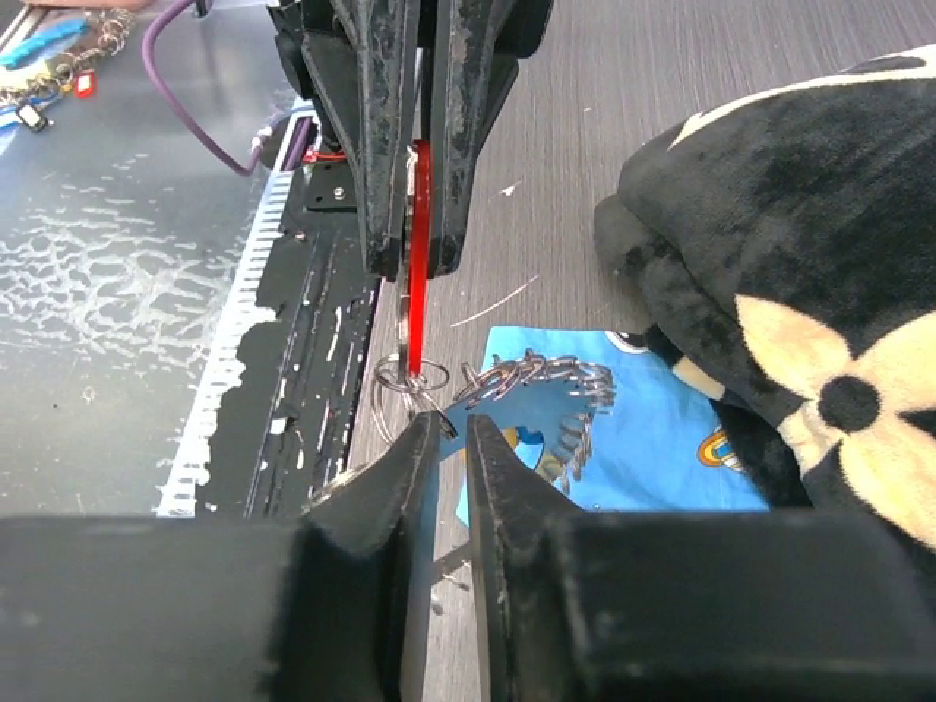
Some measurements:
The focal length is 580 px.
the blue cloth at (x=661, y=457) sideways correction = Right: 13.2 cm.
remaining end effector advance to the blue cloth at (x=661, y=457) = 10.5 cm.
